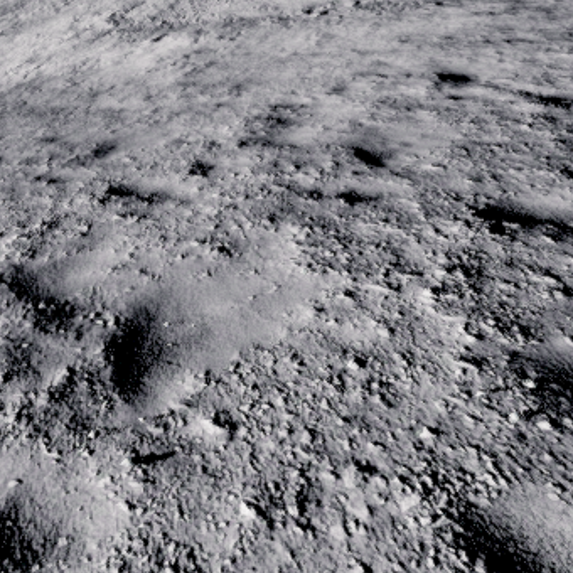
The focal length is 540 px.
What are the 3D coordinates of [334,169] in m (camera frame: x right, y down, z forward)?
(0.49, -1.23, 6.09)

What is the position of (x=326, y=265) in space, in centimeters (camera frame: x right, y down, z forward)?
(28, -13, 408)

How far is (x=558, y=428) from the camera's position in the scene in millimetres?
2428

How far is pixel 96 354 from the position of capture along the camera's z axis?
3295 millimetres

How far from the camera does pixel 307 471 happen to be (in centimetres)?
231

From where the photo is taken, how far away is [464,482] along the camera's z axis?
220cm

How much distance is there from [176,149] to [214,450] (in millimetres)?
6071

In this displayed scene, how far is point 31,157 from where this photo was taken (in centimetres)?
837

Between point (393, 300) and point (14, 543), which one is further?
point (393, 300)

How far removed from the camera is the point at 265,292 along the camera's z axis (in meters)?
3.80

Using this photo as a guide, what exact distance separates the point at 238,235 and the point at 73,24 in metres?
25.8

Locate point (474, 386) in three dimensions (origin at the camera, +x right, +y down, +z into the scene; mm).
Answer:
(922, 513, 2726)

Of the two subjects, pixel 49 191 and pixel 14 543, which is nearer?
pixel 14 543

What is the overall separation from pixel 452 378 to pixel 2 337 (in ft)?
9.65

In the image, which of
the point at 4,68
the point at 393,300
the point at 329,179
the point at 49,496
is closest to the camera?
the point at 49,496

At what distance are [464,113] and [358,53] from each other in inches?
230

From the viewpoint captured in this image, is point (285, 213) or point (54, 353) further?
point (285, 213)

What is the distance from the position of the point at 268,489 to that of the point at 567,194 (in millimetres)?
3836

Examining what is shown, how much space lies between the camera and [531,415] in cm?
252

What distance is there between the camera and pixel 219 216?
522cm

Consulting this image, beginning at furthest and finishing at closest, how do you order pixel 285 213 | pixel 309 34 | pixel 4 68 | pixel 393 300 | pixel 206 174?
pixel 4 68 → pixel 309 34 → pixel 206 174 → pixel 285 213 → pixel 393 300

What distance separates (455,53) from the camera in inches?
441

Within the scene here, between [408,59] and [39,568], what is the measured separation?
11.3m
